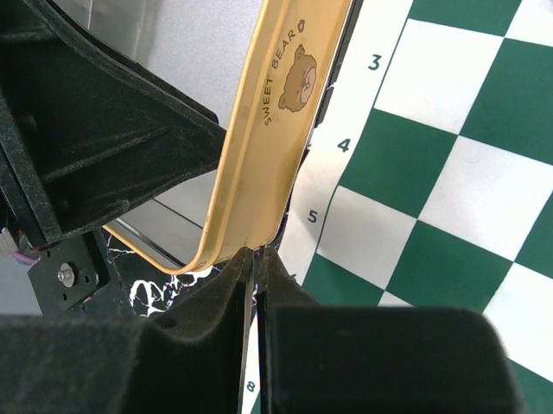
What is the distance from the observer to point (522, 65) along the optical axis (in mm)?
134

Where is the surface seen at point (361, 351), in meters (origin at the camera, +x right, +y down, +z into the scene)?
(0.007, 0.012, 0.032)

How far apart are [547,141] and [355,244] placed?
8.2 centimetres

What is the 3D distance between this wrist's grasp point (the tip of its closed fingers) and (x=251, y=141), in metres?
0.045

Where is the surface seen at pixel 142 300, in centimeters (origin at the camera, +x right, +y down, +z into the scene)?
(-9.5, 6.6, 26.2)

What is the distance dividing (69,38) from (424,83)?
126 millimetres

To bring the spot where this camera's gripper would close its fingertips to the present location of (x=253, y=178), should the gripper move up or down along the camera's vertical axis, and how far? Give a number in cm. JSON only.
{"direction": "up", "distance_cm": 3.1}

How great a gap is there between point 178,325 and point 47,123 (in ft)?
0.276

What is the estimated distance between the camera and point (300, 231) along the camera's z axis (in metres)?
0.187

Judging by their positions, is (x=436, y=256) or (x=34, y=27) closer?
(x=34, y=27)

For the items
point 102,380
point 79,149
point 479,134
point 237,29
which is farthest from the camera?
point 237,29

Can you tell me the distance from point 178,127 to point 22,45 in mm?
54

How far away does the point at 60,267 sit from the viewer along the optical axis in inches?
12.12

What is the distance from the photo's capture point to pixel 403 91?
15.5cm

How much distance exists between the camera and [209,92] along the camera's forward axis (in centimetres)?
20.8

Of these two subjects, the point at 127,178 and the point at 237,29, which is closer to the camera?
the point at 127,178

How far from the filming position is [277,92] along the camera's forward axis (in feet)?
0.486

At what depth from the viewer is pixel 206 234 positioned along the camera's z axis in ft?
0.483

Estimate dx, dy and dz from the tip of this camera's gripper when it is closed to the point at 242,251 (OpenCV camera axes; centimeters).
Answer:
(-0.3, -0.3, -1.3)

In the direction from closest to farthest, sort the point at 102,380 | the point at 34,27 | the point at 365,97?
the point at 102,380, the point at 34,27, the point at 365,97

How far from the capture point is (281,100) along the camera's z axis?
15.2 centimetres

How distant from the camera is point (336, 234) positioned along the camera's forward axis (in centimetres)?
17.6

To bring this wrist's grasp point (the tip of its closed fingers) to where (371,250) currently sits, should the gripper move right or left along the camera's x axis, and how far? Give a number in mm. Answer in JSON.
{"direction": "right", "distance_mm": 52}

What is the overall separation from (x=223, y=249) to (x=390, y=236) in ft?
0.239

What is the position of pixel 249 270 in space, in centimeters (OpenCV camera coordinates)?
(-0.9, 2.2, 12.9)

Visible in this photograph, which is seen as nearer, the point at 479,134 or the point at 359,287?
the point at 479,134

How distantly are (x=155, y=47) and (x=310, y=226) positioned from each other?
0.146 m
